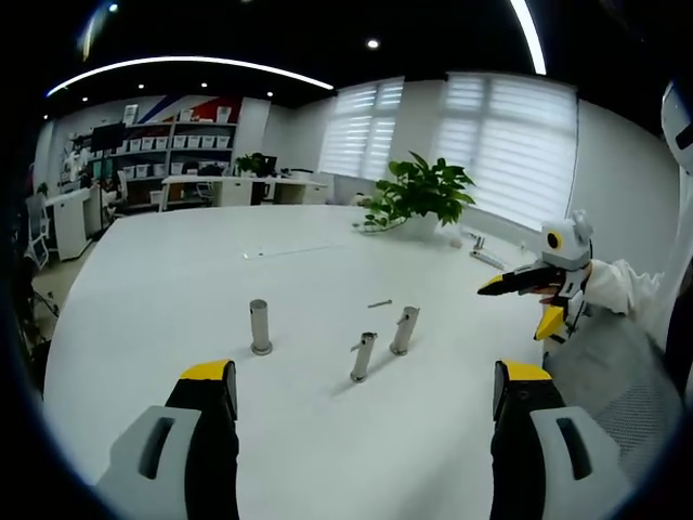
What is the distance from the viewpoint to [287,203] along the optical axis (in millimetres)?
3377

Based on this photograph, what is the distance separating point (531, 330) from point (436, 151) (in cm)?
261.6

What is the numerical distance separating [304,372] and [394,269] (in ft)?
1.260

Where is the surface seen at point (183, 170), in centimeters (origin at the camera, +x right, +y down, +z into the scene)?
(-362.0, -190.6, 333.4)

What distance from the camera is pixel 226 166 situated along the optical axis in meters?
3.469

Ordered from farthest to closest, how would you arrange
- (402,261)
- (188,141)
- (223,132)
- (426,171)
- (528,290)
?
1. (223,132)
2. (188,141)
3. (426,171)
4. (402,261)
5. (528,290)

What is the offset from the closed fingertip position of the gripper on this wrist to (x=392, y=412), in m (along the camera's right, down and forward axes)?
(0.027, 0.091, 0.082)

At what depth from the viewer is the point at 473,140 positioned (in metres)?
2.114

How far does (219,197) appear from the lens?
2400 millimetres

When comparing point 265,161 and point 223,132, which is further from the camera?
point 223,132

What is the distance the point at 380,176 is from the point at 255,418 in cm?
325.7

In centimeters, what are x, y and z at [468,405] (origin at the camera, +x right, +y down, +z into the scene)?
(12.3, 16.3, 20.9)

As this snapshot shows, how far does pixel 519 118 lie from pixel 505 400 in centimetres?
283.4

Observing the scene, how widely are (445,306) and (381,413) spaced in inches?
11.37

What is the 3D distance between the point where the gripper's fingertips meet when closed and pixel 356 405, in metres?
0.118

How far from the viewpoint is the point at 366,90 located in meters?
3.088

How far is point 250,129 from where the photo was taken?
4072 mm

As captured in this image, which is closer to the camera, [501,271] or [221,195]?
[501,271]

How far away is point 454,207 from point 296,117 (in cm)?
525.2

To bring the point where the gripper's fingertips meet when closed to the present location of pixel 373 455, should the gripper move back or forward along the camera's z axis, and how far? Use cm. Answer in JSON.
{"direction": "forward", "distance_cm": 3.3}

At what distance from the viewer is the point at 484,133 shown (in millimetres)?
2008

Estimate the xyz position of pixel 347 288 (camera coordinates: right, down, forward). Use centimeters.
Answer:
(-2.8, 4.5, 42.7)

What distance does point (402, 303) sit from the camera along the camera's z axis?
41.3 cm

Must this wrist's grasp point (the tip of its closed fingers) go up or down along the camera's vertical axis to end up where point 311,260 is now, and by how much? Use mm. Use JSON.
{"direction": "up", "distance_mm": 68}

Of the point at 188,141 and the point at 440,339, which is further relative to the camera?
the point at 188,141

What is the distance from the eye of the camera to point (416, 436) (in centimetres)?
17.1

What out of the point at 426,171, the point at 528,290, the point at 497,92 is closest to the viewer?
the point at 528,290
